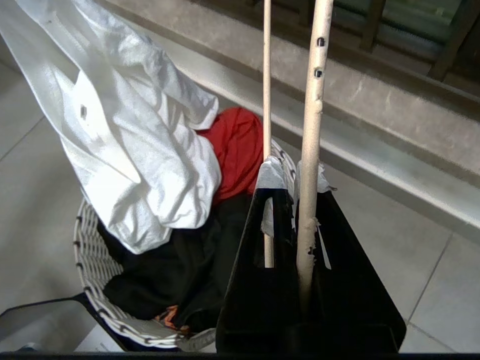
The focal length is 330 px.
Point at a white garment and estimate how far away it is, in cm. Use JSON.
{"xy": [124, 106], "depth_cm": 37.1}
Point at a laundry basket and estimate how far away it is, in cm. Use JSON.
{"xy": [97, 266], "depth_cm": 51.5}
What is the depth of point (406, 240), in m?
0.758
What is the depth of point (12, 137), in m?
1.039
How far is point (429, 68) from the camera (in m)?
0.543
